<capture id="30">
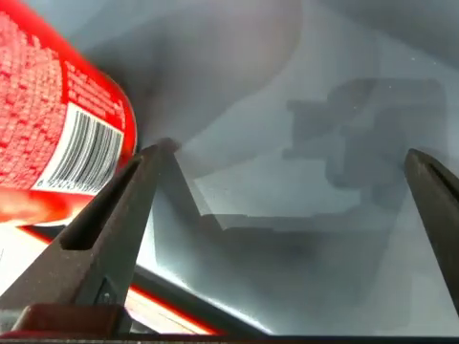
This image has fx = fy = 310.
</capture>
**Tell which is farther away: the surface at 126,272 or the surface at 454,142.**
surface at 454,142

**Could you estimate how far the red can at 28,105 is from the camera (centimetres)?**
8.3

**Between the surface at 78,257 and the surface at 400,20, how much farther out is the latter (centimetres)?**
4.6

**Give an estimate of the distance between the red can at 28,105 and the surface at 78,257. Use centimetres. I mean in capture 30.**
4.0

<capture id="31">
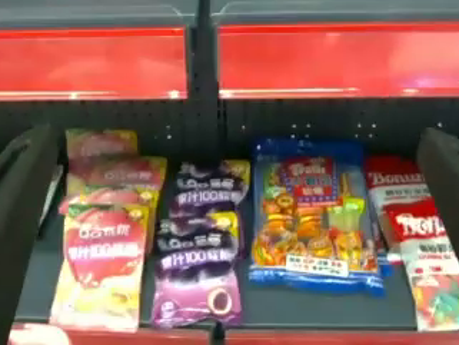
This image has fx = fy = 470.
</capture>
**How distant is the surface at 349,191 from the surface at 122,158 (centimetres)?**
34.3

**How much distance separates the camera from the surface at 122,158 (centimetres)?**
71.7

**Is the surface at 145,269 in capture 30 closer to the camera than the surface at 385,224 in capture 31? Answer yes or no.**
yes

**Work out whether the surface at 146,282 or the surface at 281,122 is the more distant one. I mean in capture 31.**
surface at 281,122

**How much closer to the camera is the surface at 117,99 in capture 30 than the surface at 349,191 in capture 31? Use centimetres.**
52.3

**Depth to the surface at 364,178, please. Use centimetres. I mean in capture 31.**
66.2

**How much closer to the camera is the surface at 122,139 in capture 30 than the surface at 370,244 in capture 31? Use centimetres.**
47.5

